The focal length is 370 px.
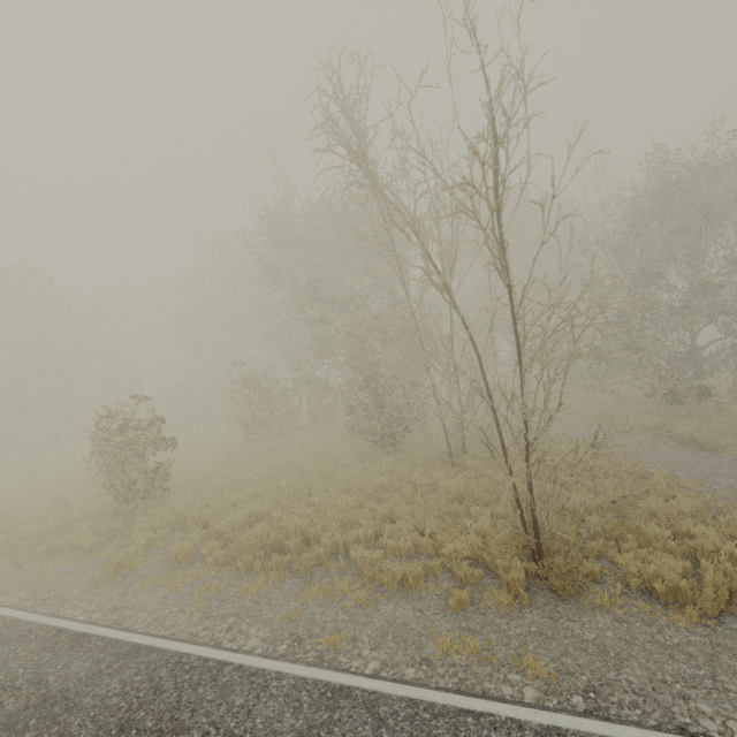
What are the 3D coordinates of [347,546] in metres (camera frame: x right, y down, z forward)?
(-0.48, 4.01, 8.30)

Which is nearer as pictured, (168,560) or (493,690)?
(493,690)

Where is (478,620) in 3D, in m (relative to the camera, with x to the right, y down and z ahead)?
(1.71, 3.92, 5.73)

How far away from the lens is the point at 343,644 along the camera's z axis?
5.54 metres

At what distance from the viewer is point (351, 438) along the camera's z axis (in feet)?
63.8

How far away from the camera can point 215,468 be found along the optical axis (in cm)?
1570

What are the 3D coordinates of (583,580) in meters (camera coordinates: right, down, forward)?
(3.45, 3.41, 5.92)

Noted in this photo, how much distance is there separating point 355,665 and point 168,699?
239 centimetres

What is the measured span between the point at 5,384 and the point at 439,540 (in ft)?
97.5

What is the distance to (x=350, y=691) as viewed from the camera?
4555 millimetres

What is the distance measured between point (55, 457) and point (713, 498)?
30.4m

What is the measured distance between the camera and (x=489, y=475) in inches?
468

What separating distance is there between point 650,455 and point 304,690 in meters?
13.4

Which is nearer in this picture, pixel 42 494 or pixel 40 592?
pixel 40 592

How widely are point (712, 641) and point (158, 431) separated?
524 inches

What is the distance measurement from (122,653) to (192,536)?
12.5 ft

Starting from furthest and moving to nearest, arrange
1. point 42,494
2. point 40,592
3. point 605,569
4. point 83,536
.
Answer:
point 42,494
point 83,536
point 40,592
point 605,569

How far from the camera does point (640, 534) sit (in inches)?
289

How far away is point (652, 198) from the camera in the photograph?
1589 cm

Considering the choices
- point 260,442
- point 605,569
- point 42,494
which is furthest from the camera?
point 260,442

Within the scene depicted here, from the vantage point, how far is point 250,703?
4.52 meters

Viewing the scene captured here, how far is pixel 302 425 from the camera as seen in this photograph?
2316 cm

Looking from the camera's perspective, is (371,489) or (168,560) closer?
(168,560)
